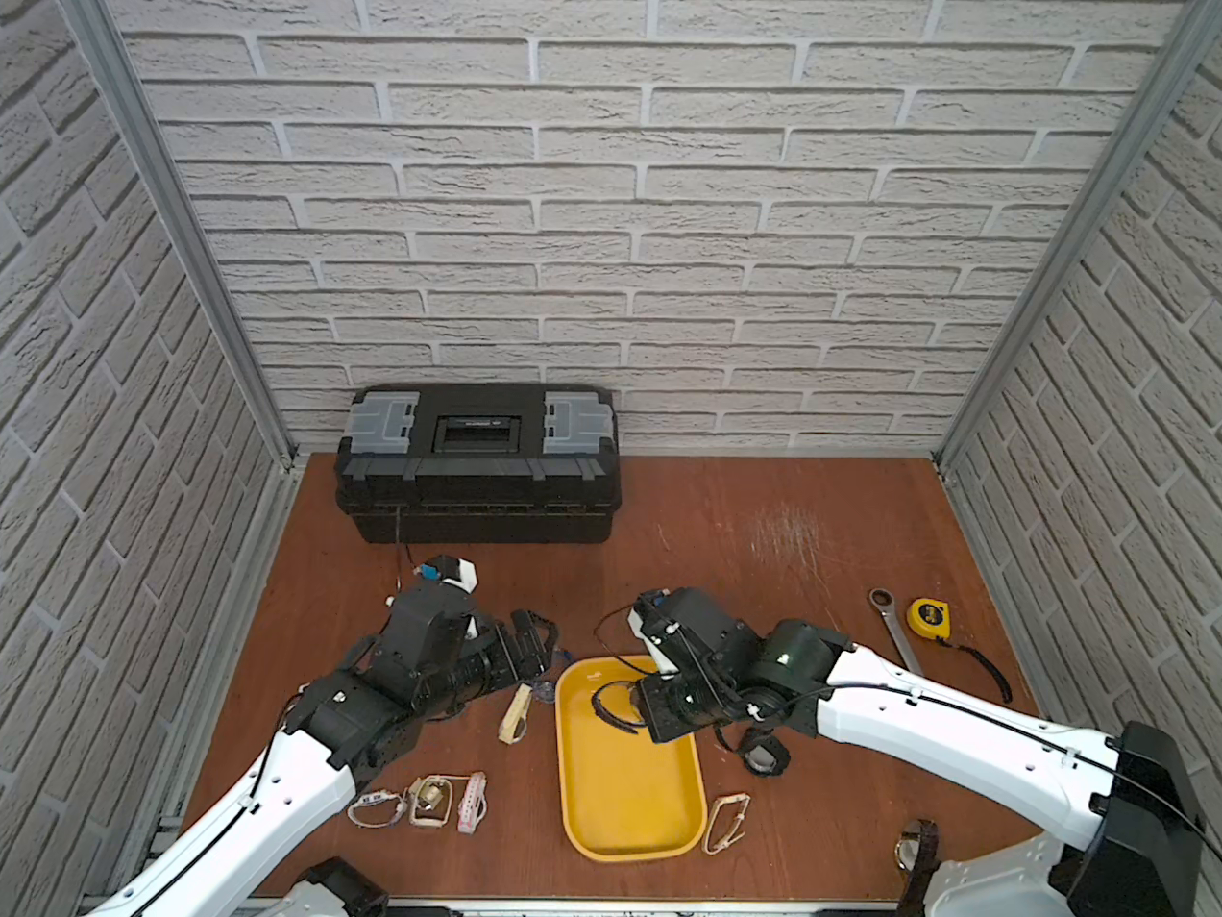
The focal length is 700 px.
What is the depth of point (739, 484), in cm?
120.5
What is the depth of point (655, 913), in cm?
78.9
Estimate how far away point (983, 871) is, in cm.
58.9
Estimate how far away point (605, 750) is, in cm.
89.0
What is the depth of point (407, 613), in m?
0.561
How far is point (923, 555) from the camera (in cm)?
110.7
